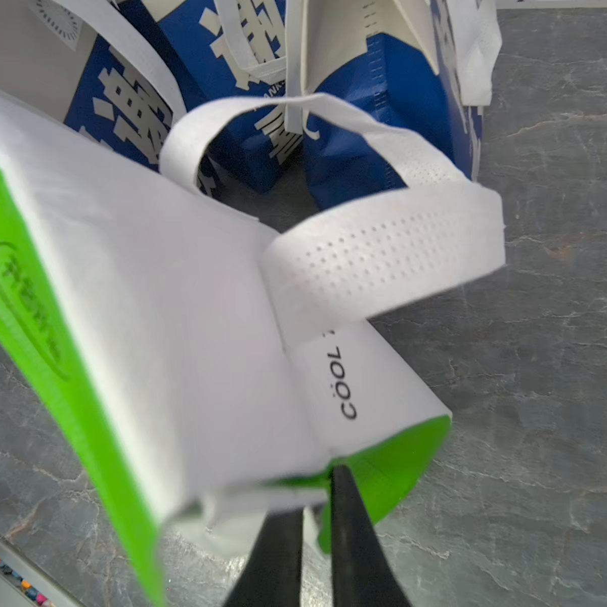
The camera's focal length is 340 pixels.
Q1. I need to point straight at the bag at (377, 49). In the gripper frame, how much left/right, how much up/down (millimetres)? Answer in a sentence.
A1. Aligning the claw with the bag at (377, 49) in the end effector's frame takes 34 mm to the right and 118 mm up.

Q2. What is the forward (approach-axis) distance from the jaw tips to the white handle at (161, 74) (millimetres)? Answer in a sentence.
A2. The axial distance from the jaws to the white handle at (161, 74) is 210 mm.

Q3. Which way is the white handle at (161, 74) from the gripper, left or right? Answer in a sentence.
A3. With respect to the fingers, the white handle at (161, 74) is located on the left.

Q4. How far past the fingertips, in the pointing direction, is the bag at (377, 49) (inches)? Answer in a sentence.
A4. The forward distance from the fingertips along the approach axis to the bag at (377, 49) is 6.7 in.

